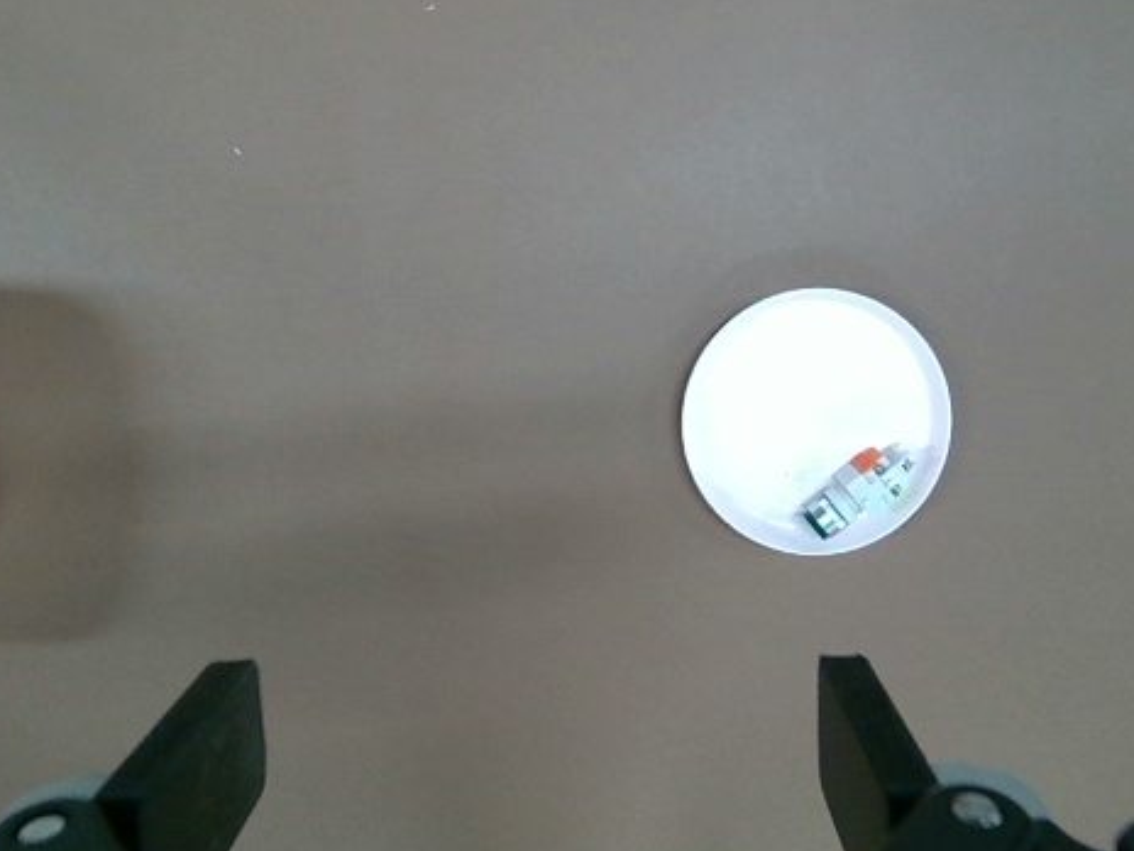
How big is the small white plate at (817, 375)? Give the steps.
Actual size: about 18.4 cm
Edges: (683, 421), (951, 421)
Size in the image = 951 - 683 = 268 px
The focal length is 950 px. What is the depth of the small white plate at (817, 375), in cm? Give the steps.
Depth = focal length * actual size / size in the image = 950 * 18.4 / 268 = 65.2 cm
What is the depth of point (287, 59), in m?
0.65
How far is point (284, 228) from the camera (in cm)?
66.0
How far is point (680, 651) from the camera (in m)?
0.68
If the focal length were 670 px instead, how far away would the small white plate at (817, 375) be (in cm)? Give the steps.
Depth = focal length * actual size / size in the image = 670 * 18.4 / 268 = 46.0 cm
